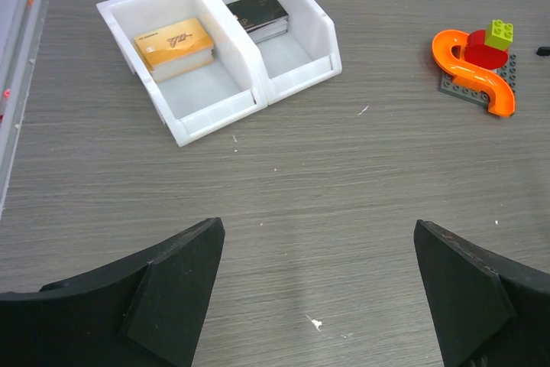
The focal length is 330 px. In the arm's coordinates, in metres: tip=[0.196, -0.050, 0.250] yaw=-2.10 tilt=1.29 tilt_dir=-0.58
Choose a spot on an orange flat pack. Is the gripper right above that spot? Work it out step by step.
Orange flat pack: at (173, 45)
Where the gripper would land: (282, 287)
Offset right in the picture ≈ -0.159 m
Offset up in the picture ≈ 0.293 m
Picture right, in the arm's axes = (cos(yaw), sin(yaw)) = (cos(-2.10), sin(-2.10)) = (-0.505, -0.863)
Picture up, in the arm's axes = (-sin(yaw), cos(yaw)) = (0.863, -0.505)
Move = offset right × picture right + offset up × picture up = -0.159 × (-0.505, -0.863) + 0.293 × (0.863, -0.505) = (0.333, -0.011) m
Target = tip + move = (0.196, -0.050) + (0.333, -0.011) = (0.529, -0.061) m
Distance to move = √(0.333² + (-0.011)²) = 0.333 m
Lined up (within 0.02 m)? 0.333 ≥ 0.02, so no
